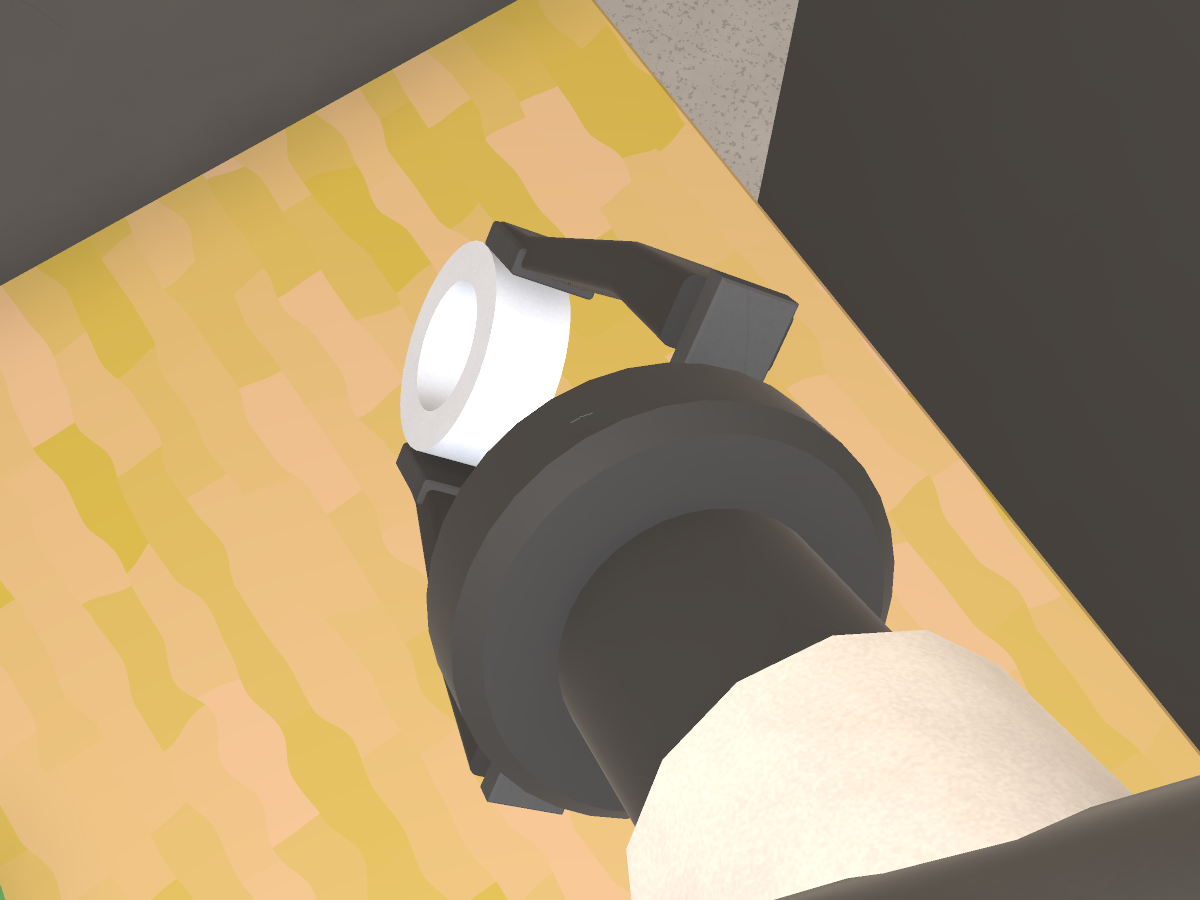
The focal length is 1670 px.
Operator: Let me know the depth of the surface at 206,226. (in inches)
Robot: roughly 26.8 in
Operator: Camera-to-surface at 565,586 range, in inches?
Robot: roughly 10.6 in
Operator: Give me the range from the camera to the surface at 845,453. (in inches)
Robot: roughly 11.1 in
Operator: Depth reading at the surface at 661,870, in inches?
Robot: roughly 8.4 in
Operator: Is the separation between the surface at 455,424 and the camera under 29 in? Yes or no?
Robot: yes
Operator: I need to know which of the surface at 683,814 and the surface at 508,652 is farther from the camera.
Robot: the surface at 508,652
